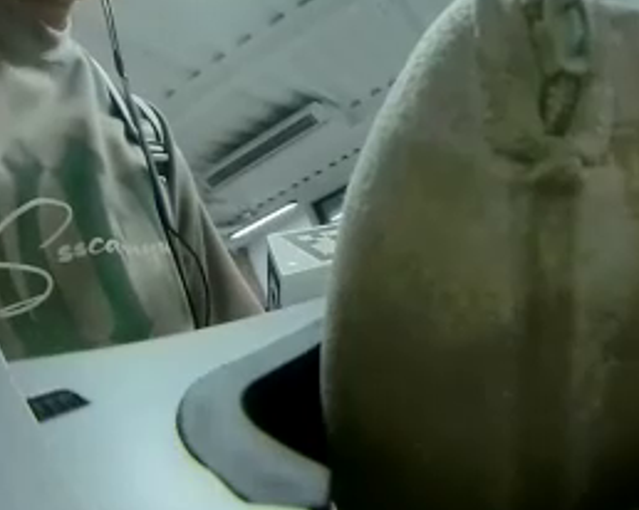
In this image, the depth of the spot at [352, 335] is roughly 80 mm.
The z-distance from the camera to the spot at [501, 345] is 67 mm.
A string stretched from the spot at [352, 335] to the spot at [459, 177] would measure 38 mm.
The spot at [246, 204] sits 4731 mm from the camera.
